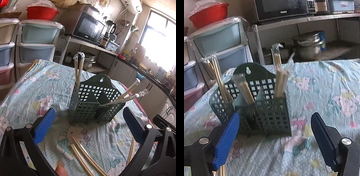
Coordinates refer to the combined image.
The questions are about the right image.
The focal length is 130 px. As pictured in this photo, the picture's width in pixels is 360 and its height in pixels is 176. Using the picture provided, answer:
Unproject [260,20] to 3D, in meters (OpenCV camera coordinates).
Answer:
(-0.072, -0.410, 0.734)

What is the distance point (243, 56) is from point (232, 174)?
71.1 cm

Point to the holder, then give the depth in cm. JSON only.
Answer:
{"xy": [263, 110], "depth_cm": 26.7}

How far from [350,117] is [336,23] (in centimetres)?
152.3

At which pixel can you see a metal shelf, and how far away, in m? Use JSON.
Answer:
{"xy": [308, 19], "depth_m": 0.823}

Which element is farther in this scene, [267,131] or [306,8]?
[306,8]

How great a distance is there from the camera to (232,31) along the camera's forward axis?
726 mm

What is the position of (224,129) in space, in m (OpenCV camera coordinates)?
(-0.036, 0.032, 0.094)

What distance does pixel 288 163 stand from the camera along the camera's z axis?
230 mm

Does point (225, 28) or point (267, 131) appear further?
point (225, 28)

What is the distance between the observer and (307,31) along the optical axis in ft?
4.186

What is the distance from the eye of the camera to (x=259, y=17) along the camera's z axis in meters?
0.724

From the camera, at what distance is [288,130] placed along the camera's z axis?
288 mm

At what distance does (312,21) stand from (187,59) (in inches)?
48.69

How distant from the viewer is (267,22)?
761 mm

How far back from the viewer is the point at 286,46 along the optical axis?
1.112m

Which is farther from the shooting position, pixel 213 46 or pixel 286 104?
pixel 213 46

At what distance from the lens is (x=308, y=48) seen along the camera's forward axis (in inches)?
37.21

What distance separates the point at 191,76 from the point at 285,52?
0.762 meters
